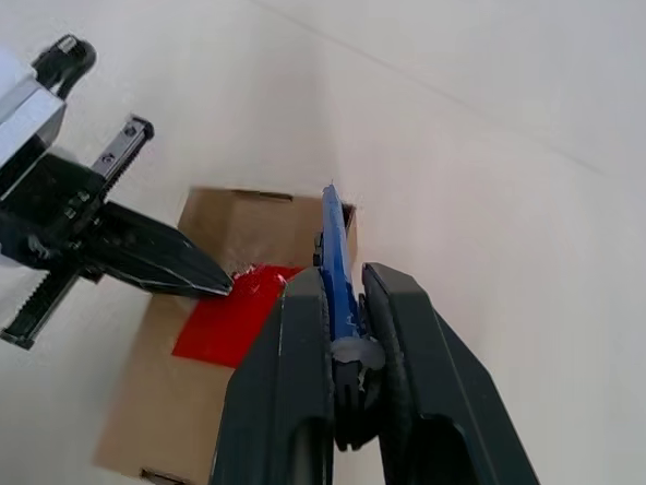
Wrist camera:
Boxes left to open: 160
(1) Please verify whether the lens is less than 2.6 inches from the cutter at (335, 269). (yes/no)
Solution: No.
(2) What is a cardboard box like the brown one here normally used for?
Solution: Packing and storing things
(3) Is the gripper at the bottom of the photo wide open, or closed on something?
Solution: Closed on something
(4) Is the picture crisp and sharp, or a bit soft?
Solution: A bit soft
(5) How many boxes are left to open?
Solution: 160 boxes
